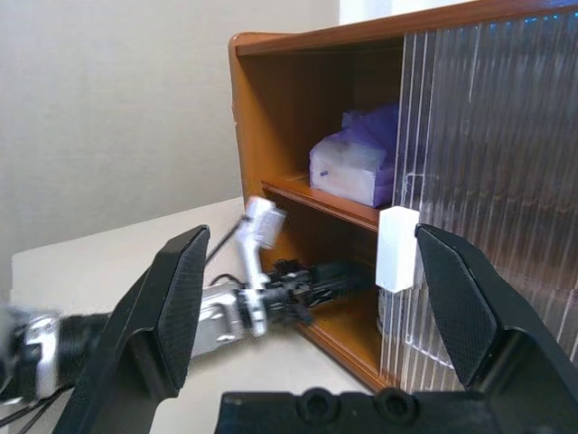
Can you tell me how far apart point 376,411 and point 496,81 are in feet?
0.556

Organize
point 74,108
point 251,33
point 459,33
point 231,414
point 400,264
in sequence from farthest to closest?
point 74,108 → point 251,33 → point 400,264 → point 459,33 → point 231,414

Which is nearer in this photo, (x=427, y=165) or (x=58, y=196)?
(x=427, y=165)

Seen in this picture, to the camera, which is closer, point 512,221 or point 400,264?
point 512,221

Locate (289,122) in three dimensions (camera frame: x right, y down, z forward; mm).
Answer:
(6, -98, 374)

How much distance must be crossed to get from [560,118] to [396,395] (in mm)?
156

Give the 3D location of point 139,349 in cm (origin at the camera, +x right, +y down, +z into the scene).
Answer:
(-2.8, 2.6, 6.9)

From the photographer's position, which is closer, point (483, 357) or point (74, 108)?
point (483, 357)

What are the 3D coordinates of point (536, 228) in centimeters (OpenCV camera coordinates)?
(12.5, 0.6, 17.4)

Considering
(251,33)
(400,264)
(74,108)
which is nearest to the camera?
(400,264)

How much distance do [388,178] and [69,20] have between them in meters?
0.809

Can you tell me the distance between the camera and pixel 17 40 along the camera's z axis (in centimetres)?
71.6

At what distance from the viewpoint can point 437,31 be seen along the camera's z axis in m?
0.182

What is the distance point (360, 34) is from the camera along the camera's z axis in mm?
216

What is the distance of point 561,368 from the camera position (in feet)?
0.199

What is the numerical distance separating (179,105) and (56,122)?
0.283 meters

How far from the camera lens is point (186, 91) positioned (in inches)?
36.24

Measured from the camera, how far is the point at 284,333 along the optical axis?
1.335ft

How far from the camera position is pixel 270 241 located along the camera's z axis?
0.336 m

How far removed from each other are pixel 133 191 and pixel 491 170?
896 mm

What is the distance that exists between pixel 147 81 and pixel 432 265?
0.915 meters

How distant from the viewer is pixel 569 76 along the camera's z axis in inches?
5.84

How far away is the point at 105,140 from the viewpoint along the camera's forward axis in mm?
851
